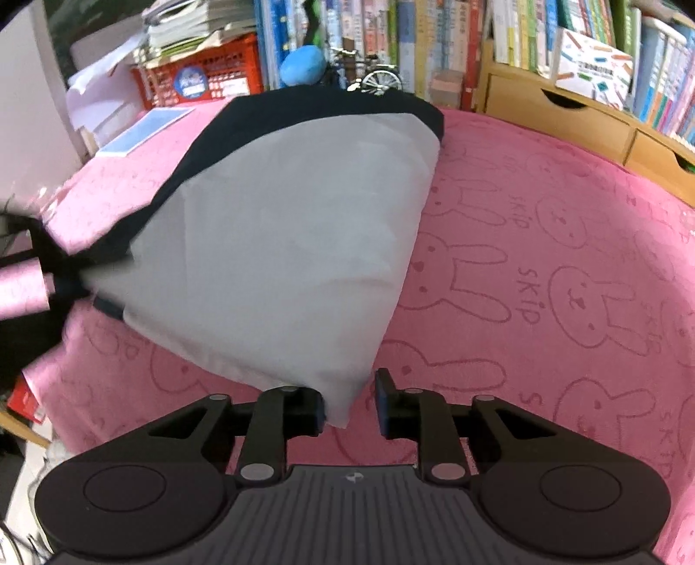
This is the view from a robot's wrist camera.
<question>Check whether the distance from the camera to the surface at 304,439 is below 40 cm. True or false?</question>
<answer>true</answer>
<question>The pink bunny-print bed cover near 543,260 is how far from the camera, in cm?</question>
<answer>approx. 23.2 cm</answer>
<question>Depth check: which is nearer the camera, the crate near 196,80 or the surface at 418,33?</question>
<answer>the surface at 418,33</answer>
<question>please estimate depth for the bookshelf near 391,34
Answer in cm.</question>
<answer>approx. 37.6 cm</answer>
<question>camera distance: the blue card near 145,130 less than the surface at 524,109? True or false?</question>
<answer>false</answer>
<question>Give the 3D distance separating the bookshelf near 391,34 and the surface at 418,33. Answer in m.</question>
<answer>approx. 0.041 m</answer>
